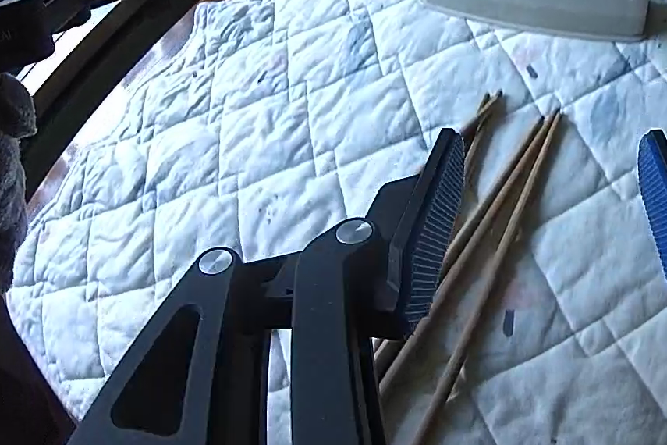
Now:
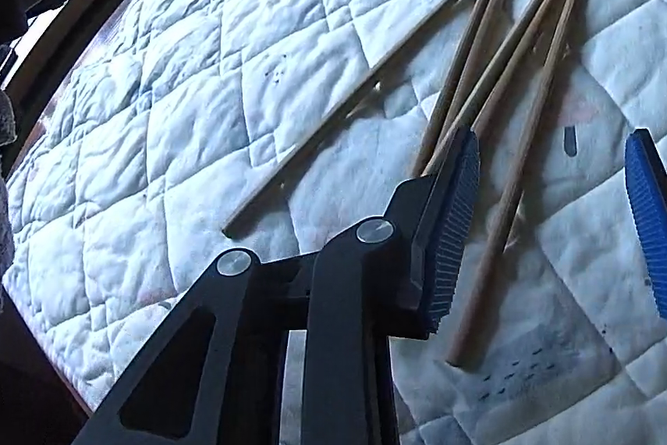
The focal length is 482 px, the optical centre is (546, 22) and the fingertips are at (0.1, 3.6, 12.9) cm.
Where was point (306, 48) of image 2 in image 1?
[295, 191]
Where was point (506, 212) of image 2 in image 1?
[451, 372]
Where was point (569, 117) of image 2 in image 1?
[511, 302]
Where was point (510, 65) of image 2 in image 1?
[468, 246]
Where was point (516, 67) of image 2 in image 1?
[473, 249]
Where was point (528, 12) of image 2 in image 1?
[490, 193]
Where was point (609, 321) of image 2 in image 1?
out of view
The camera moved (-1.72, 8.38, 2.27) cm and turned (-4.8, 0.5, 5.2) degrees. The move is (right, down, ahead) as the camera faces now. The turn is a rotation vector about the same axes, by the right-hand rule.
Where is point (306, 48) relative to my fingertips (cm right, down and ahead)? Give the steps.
In image 1: (295, 191)
Lens distortion: too large to triangulate
Depth by eye ≈ 24.6 cm
Right of the camera ≈ -13.5 cm
Down from the camera ≈ 1.5 cm
From the fingertips = (right, down, depth) − fingertips = (-13.5, 1.5, 24.6) − (0.1, 3.6, 12.9) = (-13.6, -2.1, 11.7) cm
Is that point where the fingertips would close? no
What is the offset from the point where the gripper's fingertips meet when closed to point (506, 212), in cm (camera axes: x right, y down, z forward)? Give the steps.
In image 1: (451, 372)
Lens distortion: too large to triangulate
Depth by eye ≈ 16.8 cm
Right of the camera ≈ -1.5 cm
Down from the camera ≈ 7.0 cm
From the fingertips = (right, down, depth) − fingertips = (-1.5, 7.0, 16.8) − (0.1, 3.6, 12.9) = (-1.6, 3.4, 3.9) cm
Is that point where the fingertips would close? no
